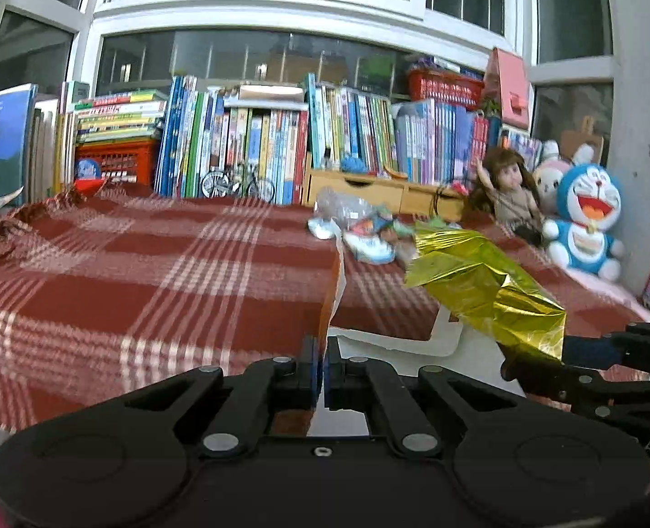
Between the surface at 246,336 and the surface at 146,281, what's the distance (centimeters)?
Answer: Close to 13.5 centimeters.
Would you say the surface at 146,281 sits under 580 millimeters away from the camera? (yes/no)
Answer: Yes
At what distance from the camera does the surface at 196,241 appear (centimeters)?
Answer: Depth: 43.9 centimeters.
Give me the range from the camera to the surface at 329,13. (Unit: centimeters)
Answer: I'd say 80.7 centimeters.
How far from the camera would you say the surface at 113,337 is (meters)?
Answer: Roughly 0.218 meters.
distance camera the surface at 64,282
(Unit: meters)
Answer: Maybe 0.262 meters.
